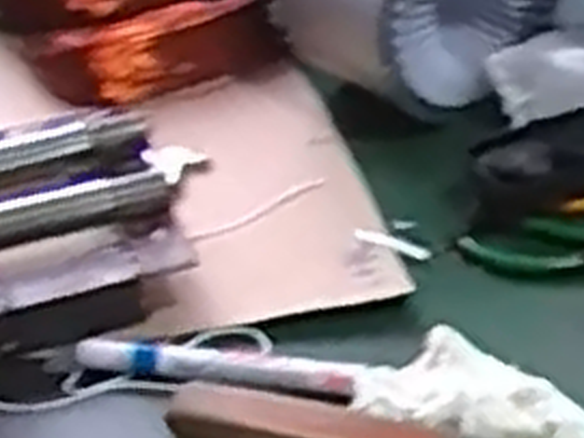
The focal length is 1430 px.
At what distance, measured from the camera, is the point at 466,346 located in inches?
27.54

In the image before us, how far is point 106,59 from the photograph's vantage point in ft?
3.308

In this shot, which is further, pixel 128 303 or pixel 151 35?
pixel 151 35

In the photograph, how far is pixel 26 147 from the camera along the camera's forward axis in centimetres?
83.9

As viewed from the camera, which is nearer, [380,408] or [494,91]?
[380,408]

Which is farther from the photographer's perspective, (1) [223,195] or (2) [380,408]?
(1) [223,195]

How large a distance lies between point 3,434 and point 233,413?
4.30 inches

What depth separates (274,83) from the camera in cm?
101.9

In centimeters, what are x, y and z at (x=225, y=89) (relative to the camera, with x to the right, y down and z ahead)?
(-4.8, -9.2, 101.3)

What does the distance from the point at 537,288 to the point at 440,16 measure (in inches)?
8.17

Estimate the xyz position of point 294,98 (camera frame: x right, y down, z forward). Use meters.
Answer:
(0.001, -0.085, 1.000)

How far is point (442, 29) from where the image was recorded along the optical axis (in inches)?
35.42

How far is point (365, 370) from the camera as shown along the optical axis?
2.305 feet

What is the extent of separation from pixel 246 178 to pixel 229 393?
0.238 meters

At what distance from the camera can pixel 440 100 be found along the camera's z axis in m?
0.924

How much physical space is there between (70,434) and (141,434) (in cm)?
3.4

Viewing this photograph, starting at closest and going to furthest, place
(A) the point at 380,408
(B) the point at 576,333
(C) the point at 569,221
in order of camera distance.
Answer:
1. (A) the point at 380,408
2. (B) the point at 576,333
3. (C) the point at 569,221

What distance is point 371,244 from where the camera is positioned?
803mm

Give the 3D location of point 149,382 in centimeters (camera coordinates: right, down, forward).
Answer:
(-7.0, 8.1, 71.2)

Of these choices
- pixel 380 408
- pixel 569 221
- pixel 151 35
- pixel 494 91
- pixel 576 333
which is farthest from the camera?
pixel 151 35

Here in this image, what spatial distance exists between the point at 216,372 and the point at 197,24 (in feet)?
1.345

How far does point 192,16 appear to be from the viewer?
3.466 feet

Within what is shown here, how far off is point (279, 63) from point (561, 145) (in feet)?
0.859
